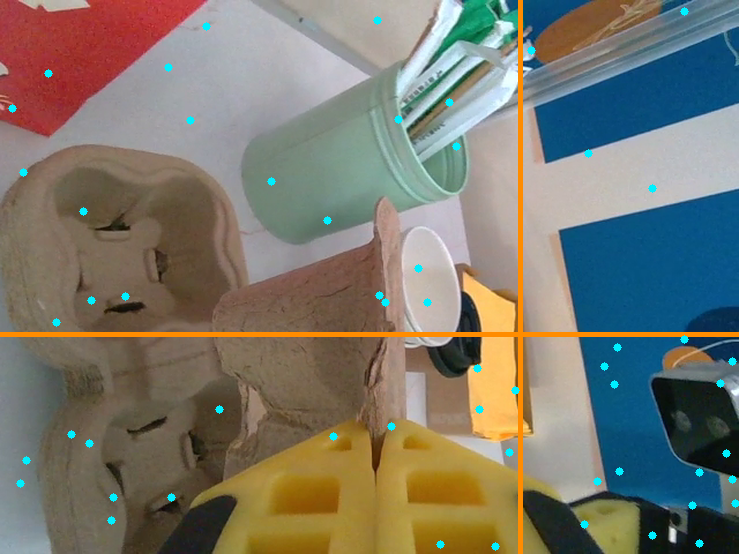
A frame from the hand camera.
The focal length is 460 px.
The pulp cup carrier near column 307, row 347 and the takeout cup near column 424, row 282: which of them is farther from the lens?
The takeout cup

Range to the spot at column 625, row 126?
26.3 in

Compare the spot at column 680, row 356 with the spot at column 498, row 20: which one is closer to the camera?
The spot at column 498, row 20

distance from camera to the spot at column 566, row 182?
28.1 in

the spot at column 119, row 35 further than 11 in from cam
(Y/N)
N

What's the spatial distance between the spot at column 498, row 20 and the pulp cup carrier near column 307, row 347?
10.8 in

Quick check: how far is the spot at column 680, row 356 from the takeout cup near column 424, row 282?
19.8 in

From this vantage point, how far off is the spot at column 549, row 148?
28.7 in

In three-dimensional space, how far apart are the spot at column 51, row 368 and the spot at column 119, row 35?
6.9 in

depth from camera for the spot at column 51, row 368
9.6 in

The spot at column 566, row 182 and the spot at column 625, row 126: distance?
4.4 in

